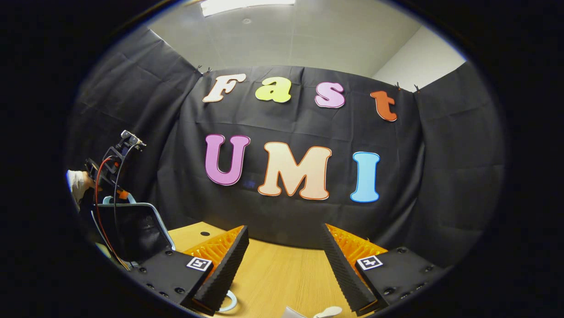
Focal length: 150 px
(1) So how far away from us is the spot at [384, 105] in this picture? Use a full sentence.
Solution: The estimated depth of the spot at [384, 105] from the camera is 0.842 m.
(2) Please compute the straight-line distance between the spot at [246, 186] and the spot at [226, 164]. Use a full sentence.
Solution: The Euclidean distance from the spot at [246, 186] to the spot at [226, 164] measures 0.195 m.
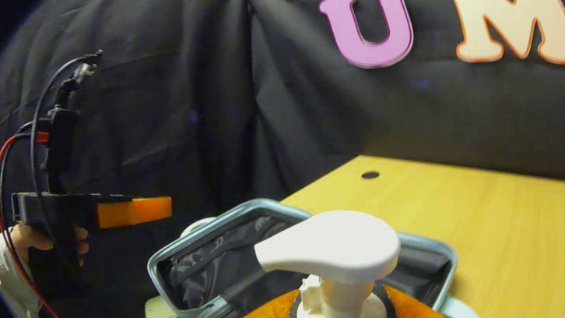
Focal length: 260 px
(3) So how far away from us is the spot at [161, 136] in this picture? Use a full sentence.
Solution: The estimated depth of the spot at [161, 136] from the camera is 0.881 m.
(4) Please compute the straight-line distance between the spot at [228, 223] and the spot at [161, 136]. Use a full sentence.
Solution: The Euclidean distance from the spot at [228, 223] to the spot at [161, 136] measures 0.577 m.
